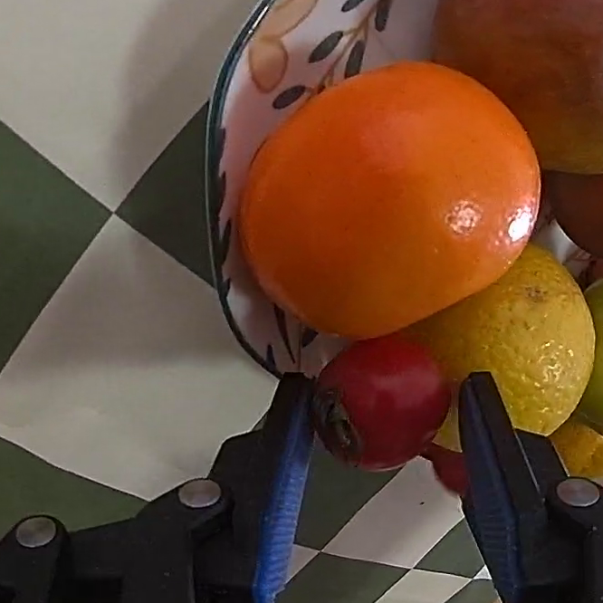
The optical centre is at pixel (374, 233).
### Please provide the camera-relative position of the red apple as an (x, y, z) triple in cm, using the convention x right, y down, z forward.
3.7, -3.9, 10.2

